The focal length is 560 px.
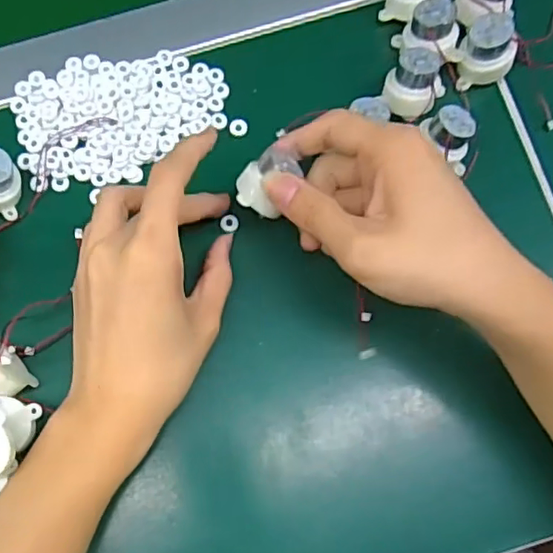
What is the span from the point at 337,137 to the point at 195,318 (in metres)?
0.119

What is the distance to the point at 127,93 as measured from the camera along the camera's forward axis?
36.4 centimetres

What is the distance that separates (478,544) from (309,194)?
0.709 feet

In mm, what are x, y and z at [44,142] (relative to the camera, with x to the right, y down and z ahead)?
(-145, -80, 348)

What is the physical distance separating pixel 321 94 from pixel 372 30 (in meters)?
0.054

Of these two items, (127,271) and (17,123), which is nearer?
(127,271)

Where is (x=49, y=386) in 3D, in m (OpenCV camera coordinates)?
(-0.132, 0.063, 0.302)

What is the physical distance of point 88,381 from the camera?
0.265 m

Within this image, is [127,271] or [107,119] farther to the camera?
[107,119]

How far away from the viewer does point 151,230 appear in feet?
0.848

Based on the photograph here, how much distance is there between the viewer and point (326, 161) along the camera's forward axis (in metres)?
0.331

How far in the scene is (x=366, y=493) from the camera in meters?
0.318

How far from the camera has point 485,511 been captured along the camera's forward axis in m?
0.319

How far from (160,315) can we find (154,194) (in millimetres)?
55

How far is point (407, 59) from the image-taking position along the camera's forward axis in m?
0.371

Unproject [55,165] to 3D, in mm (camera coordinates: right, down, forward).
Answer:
(-137, -65, 343)

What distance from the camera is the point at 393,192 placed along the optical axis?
0.293 metres

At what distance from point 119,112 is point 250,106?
8.2 centimetres

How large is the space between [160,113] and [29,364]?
0.174m

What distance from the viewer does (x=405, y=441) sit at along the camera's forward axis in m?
0.324
